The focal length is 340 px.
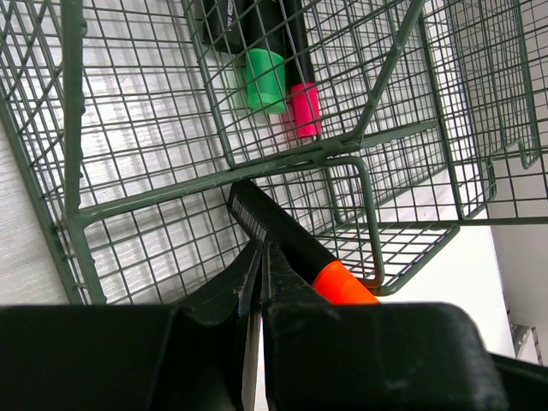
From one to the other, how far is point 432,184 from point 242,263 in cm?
31.3

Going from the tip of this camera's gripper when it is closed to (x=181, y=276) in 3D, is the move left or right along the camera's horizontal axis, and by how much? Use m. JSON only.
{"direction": "left", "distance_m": 0.042}

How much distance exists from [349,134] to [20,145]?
128 mm

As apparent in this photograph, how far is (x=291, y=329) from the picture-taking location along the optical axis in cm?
3.3

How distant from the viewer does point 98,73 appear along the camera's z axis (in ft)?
0.50

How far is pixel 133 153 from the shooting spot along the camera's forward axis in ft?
0.53

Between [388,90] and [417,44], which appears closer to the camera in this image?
[388,90]

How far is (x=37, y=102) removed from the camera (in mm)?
132

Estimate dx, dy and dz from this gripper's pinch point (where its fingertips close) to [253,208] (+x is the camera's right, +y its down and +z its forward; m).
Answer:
(-0.006, -0.017, 0.018)

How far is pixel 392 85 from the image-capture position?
0.33 meters

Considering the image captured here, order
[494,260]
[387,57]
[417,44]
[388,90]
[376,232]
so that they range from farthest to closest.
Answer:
[494,260], [417,44], [388,90], [376,232], [387,57]

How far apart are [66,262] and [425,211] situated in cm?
33.2

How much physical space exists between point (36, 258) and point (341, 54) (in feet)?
0.83

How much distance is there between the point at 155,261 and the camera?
0.539 ft

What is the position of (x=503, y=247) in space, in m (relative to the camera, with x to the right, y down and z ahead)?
(0.374, 0.062, 0.545)

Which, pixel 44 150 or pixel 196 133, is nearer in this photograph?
pixel 44 150

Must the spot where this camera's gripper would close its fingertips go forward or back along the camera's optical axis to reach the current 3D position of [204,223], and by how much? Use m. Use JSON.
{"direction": "forward", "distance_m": 0.034}

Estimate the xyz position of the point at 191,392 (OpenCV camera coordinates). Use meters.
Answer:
(-0.011, 0.024, 0.043)

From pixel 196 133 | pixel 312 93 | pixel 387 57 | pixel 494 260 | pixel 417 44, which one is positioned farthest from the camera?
pixel 494 260

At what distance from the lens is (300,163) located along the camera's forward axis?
0.483ft

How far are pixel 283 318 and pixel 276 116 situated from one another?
204 millimetres

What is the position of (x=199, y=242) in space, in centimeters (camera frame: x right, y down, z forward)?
(-4.1, 1.8, 18.1)

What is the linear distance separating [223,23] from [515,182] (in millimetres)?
507

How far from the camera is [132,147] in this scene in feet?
0.53

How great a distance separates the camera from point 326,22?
26.5cm

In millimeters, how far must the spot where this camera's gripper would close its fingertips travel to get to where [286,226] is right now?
15

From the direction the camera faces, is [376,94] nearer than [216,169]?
Yes
